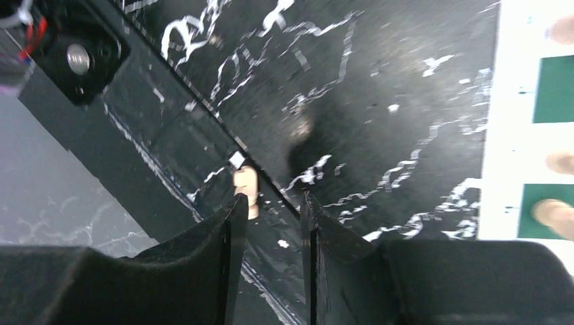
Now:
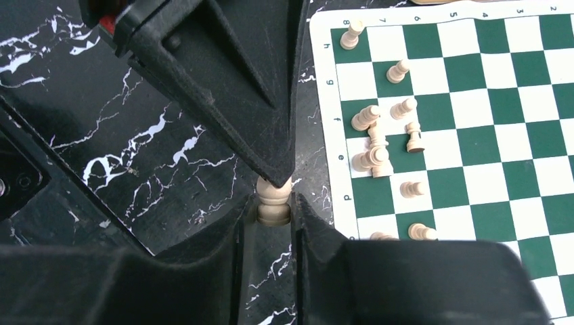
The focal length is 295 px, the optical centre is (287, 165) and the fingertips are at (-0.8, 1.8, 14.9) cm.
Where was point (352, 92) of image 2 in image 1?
out of view
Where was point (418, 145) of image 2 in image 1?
out of view
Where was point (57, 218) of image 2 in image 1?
[144, 96]
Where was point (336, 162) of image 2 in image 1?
[520, 26]
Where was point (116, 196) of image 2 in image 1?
[198, 73]
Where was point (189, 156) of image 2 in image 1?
[288, 18]
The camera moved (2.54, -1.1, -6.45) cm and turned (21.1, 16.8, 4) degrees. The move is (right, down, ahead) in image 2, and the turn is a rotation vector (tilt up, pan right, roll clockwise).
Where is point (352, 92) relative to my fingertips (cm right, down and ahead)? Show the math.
In image 1: out of view, so can't triangulate
Depth ≈ 28.1 cm
Right of the camera = (x − centre x) × depth / focal length = (352 − 287) × 28.1 / 295 = 6.2 cm
Down from the camera = (y − centre y) × depth / focal length = (92 − 165) × 28.1 / 295 = -7.0 cm
From the fingertips = (right, down, depth) − fingertips = (6.2, -7.0, 28.1) − (-0.8, 1.8, 14.9) = (7.0, -8.8, 13.2) cm
Would closing now pinch that exact spot? no
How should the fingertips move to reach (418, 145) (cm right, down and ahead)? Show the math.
In image 1: out of view, so can't triangulate
Depth ≈ 26.4 cm
Right of the camera = (x − centre x) × depth / focal length = (418 − 287) × 26.4 / 295 = 11.7 cm
Down from the camera = (y − centre y) × depth / focal length = (145 − 165) × 26.4 / 295 = -1.8 cm
From the fingertips = (right, down, depth) − fingertips = (11.7, -1.8, 26.4) − (-0.8, 1.8, 14.9) = (12.5, -3.6, 11.5) cm
Would closing now pinch that exact spot? no
